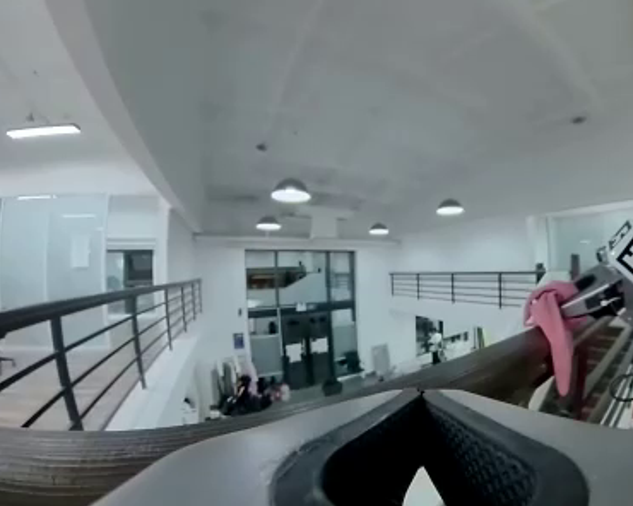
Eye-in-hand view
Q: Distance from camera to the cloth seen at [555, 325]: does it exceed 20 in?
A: no
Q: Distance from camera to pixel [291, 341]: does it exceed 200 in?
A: yes
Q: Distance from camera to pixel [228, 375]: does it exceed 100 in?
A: yes
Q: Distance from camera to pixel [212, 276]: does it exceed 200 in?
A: yes
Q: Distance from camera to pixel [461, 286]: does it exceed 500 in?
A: no
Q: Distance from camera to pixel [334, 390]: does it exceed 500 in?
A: no
